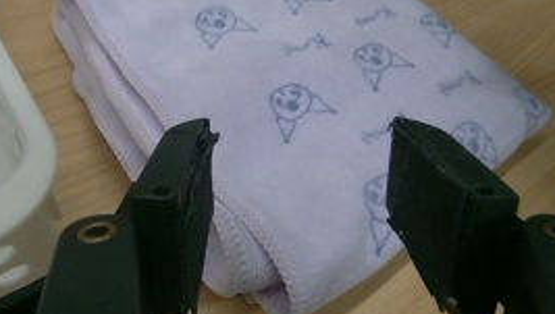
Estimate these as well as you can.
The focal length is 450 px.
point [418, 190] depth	0.09 m
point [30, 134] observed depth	0.10 m
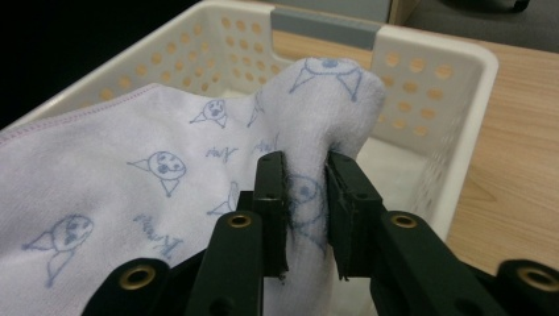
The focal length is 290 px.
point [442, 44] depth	0.16 m
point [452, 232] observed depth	0.17 m
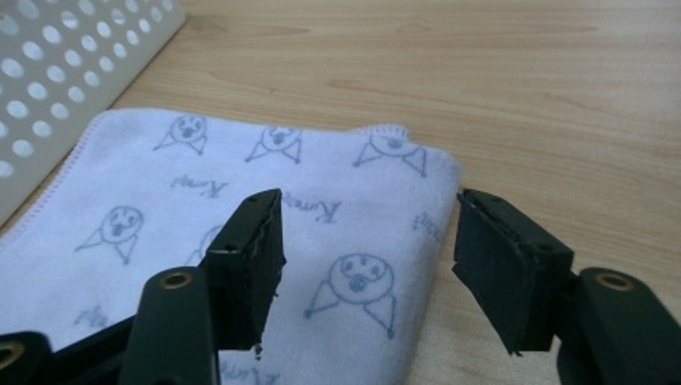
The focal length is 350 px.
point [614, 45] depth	0.18 m
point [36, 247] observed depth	0.15 m
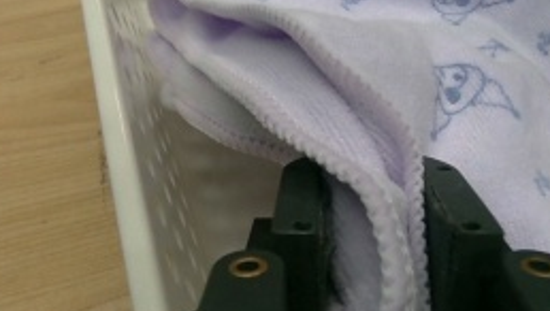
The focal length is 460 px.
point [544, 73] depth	0.15 m
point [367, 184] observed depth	0.09 m
